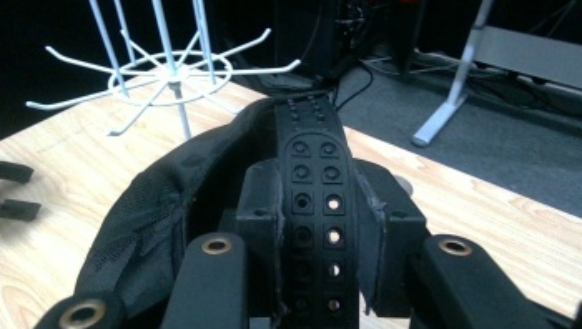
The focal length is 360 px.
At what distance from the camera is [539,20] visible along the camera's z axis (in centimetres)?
146.3

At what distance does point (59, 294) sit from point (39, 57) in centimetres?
111.1

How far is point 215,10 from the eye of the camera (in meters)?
1.55

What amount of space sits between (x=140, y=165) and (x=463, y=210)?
1.460ft

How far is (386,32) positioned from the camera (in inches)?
81.50

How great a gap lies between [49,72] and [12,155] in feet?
2.77

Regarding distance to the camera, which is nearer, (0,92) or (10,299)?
(10,299)

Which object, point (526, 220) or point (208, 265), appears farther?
point (526, 220)

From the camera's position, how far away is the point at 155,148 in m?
0.55

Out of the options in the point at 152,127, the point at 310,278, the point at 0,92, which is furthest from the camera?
the point at 0,92

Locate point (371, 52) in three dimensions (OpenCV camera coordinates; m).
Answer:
(0.475, -0.662, 2.166)

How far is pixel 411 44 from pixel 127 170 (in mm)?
1595

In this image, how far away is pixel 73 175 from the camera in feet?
1.66

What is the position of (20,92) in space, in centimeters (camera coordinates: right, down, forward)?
(-88.7, -23.8, 115.5)

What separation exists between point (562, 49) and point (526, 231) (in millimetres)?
1302

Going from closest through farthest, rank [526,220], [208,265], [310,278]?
[208,265], [310,278], [526,220]

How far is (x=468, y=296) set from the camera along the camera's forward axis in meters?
0.06

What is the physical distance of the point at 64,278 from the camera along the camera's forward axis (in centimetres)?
38.0

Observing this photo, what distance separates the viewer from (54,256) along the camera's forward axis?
15.81 inches

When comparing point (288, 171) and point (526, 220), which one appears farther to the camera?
point (526, 220)

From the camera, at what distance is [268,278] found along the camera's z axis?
7.8 centimetres

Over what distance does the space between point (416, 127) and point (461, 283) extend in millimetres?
1650

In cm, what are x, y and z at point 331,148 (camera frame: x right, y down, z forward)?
(1.2, -0.5, 10.9)
